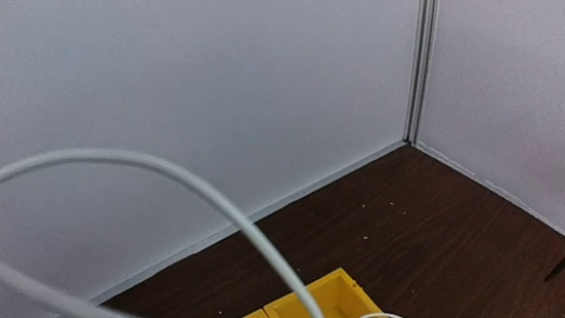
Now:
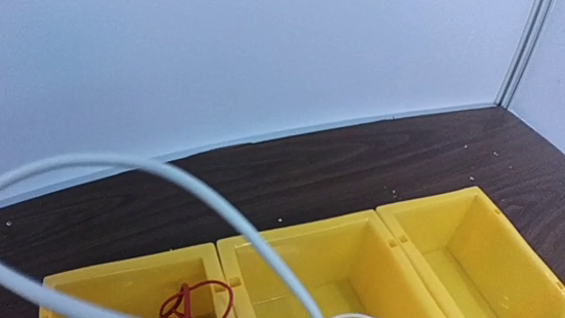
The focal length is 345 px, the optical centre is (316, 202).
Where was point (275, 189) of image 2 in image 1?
[215, 289]
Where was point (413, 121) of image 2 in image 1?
[318, 194]
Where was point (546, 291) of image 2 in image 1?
out of view
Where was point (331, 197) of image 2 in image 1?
[252, 286]
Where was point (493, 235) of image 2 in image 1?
[356, 301]
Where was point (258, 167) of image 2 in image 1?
[201, 273]
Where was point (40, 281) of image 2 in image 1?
out of view
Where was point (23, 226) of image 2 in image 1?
out of view
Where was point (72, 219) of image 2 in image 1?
out of view
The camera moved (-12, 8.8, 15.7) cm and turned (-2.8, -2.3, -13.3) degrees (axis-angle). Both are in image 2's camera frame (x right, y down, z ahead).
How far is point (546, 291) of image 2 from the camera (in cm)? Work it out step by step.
Same point in image 1: out of view, so can't triangulate
Depth by eye ≈ 23.6 cm
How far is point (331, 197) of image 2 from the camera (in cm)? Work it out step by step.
Same point in image 1: (252, 286)
Lens distortion: small
Without the rotation = (252, 286) rotated by (2.8, 2.3, 13.3) degrees = (251, 253)
Parallax in x = 251 − 331 = -80 px
Pixels from centre = 251 − 316 = -65 px
Depth = (focal length × move right − pixels from centre × move ahead) ÷ parallax = (345 × (-12) − (-65) × 15.7) ÷ (-80) = (-4140 − (-1020.5)) ÷ (-80) = -3119.5 ÷ (-80) = 39.0 cm
